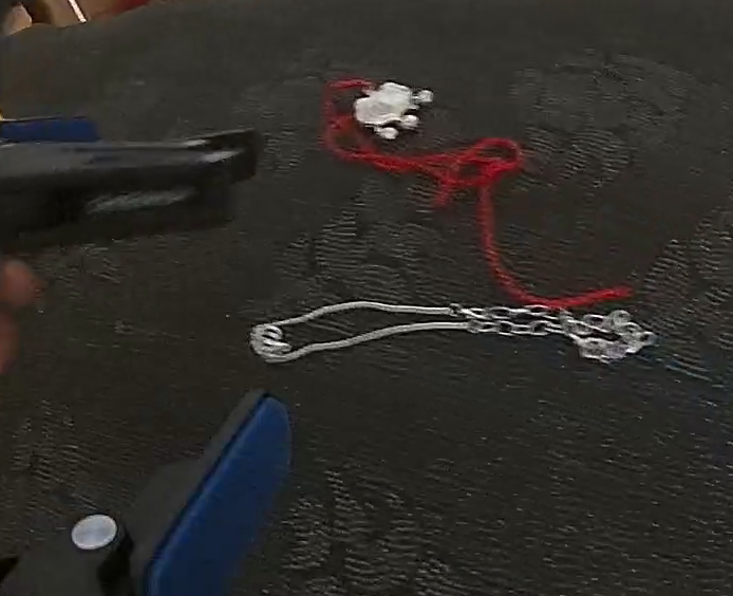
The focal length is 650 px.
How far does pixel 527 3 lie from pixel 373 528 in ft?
1.014

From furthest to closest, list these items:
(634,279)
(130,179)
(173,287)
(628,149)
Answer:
(173,287)
(628,149)
(634,279)
(130,179)

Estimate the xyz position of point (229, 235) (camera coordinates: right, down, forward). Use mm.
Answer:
(-69, -30, 319)

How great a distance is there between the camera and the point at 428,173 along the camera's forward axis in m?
0.302

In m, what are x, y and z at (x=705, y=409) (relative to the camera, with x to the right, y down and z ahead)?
(0.117, 0.042, 0.205)

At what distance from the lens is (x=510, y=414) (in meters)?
0.229

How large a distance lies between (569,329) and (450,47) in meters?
0.196

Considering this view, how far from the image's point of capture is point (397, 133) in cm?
32.3

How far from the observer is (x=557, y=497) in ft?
0.680

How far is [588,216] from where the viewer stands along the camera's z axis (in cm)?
26.3

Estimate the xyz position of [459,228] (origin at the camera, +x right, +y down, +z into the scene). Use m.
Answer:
(0.041, -0.030, 0.280)

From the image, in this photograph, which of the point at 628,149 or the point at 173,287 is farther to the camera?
the point at 173,287

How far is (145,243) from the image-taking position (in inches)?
13.21

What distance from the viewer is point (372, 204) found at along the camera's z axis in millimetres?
302

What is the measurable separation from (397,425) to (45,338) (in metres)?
0.205

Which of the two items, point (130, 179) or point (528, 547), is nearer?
point (130, 179)

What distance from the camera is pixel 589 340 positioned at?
23.3 centimetres

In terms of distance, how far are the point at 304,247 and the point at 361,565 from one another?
5.75 inches

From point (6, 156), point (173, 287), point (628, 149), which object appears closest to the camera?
point (6, 156)

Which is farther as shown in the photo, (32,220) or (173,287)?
(173,287)

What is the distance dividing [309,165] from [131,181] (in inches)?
6.48

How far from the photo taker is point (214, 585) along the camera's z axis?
0.294 ft

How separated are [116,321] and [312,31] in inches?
8.79
